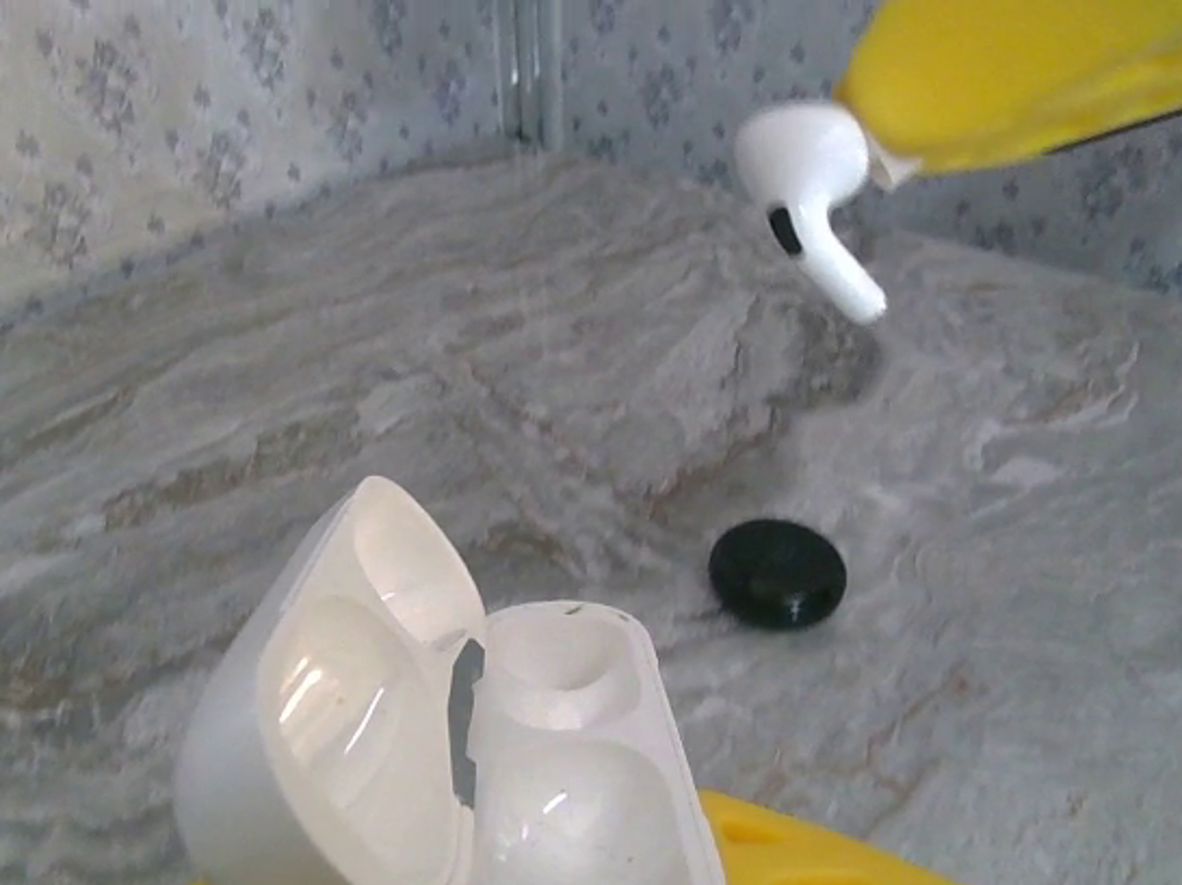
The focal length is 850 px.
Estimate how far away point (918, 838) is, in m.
0.247
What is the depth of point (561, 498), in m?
0.362
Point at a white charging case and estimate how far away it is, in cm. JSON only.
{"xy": [369, 795], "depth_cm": 5.9}
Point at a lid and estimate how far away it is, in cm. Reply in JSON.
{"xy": [321, 773], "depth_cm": 5.7}
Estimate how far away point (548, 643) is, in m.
0.084
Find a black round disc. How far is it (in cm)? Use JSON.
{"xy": [778, 574], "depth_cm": 30.4}
